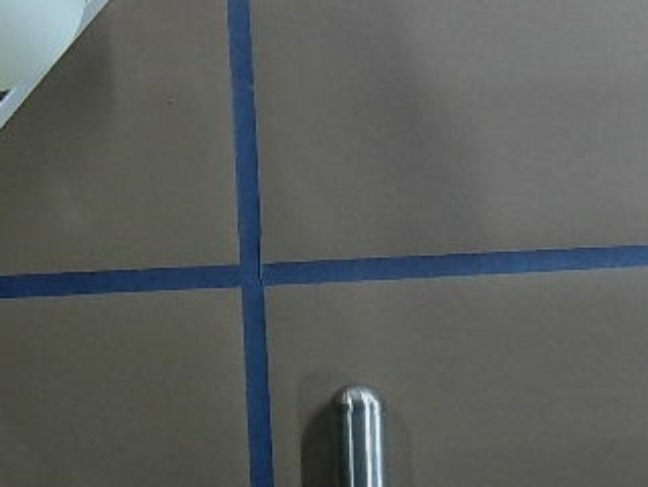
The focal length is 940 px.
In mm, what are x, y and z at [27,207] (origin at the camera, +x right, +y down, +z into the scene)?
(-126, -15, 413)

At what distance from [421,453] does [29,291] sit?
0.181 m

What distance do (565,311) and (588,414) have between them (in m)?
0.047

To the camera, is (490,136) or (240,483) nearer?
(240,483)

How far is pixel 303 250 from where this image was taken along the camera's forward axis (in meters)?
0.414

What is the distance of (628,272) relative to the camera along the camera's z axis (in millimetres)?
416

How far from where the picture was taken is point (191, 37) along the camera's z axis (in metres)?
0.427

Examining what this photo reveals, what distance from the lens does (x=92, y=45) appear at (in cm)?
42.5

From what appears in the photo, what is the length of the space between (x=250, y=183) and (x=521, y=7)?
14.7 cm

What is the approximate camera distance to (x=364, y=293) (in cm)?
41.2

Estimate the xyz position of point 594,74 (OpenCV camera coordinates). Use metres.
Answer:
(0.123, -0.077, 0.430)

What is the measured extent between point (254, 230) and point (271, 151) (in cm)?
3.6

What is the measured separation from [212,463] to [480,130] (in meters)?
0.188

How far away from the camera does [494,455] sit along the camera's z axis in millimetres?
402

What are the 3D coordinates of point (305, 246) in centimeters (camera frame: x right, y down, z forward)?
(-0.8, 0.1, 41.4)

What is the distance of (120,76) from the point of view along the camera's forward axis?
42.3 cm

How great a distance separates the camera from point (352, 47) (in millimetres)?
429

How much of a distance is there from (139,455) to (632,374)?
217mm

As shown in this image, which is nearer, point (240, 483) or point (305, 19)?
point (240, 483)

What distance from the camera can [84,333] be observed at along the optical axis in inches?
15.96
